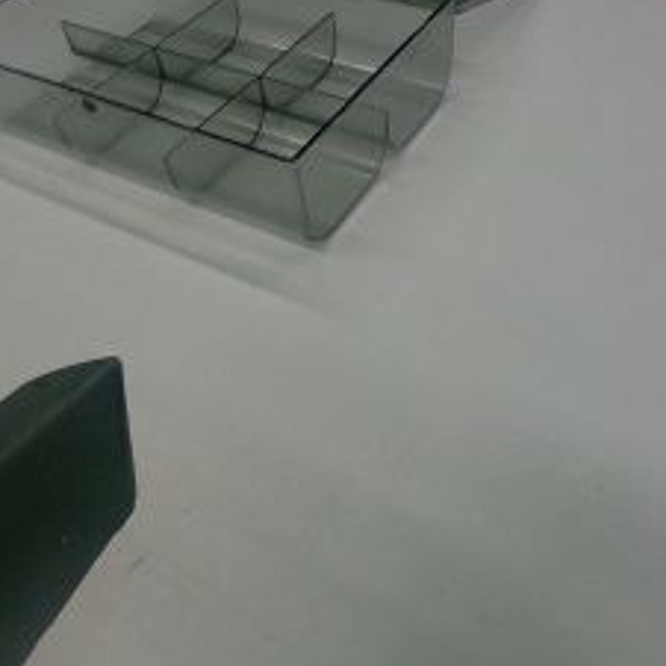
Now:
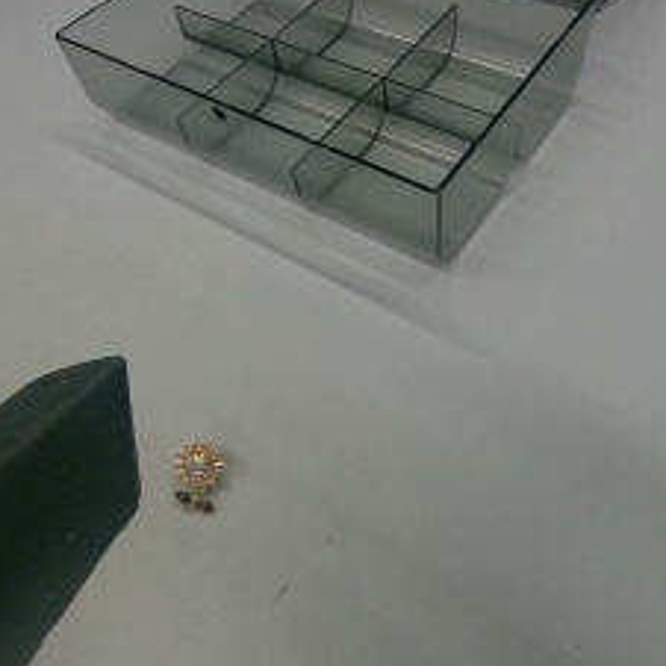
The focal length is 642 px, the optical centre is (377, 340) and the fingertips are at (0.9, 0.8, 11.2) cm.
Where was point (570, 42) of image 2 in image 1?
[429, 37]
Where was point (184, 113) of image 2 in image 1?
[60, 113]
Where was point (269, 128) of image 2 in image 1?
[139, 116]
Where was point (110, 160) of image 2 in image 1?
out of view
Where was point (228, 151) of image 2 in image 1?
[113, 154]
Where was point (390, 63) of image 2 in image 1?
[267, 64]
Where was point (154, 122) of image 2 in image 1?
[37, 129]
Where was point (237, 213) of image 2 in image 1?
[120, 211]
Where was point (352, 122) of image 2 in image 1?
[228, 118]
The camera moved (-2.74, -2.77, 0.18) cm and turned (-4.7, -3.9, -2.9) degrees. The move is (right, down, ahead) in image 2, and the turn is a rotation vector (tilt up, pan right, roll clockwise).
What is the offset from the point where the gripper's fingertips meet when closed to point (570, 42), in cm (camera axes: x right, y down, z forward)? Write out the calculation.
Same point in image 1: (429, 37)
Lens distortion: small
With the camera's turn undone = (429, 37) rotated by (4.7, 3.9, 2.9) degrees = (494, -29)
Shift in x = 494 - 570 = -76 px
Pixels from centre = 494 - 377 = 117 px
Depth = (focal length * move right - pixels from centre * move ahead) / shift = (642 * (-2.74) - 117 * 0.18) / (-76) = (-1759.08 - 21.06) / (-76) = -1780.14 / (-76) = 23.4 cm
Right of the camera = (x - centre x) * depth / focal length = (570 - 377) * 23.4 / 642 = 7.0 cm
Down from the camera = (y - centre y) * depth / focal length = (42 - 340) * 23.4 / 642 = -10.9 cm
Offset = (right, down, depth) - fingertips = (7.0, -10.9, 23.4) - (0.9, 0.8, 11.2) = (6.1, -11.7, 12.2) cm
Between the fingers? no
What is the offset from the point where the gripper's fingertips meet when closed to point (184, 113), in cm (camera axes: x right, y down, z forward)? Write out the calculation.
Same point in image 1: (60, 113)
Lens distortion: small
With the camera's turn undone = (60, 113) rotated by (4.7, 3.9, 2.9) degrees = (116, 45)
Shift in x = 116 - 184 = -68 px
Pixels from centre = 116 - 377 = -261 px
Depth = (focal length * move right - pixels from centre * move ahead) / shift = (642 * (-2.74) - (-261) * 0.18) / (-68) = (-1759.08 - (-46.98)) / (-68) = -1712.1 / (-68) = 25.2 cm
Right of the camera = (x - centre x) * depth / focal length = (184 - 377) * 25.2 / 642 = -7.6 cm
Down from the camera = (y - centre y) * depth / focal length = (113 - 340) * 25.2 / 642 = -8.9 cm
Offset = (right, down, depth) - fingertips = (-7.6, -8.9, 25.2) - (0.9, 0.8, 11.2) = (-8.5, -9.7, 14.0) cm
Between the fingers? no
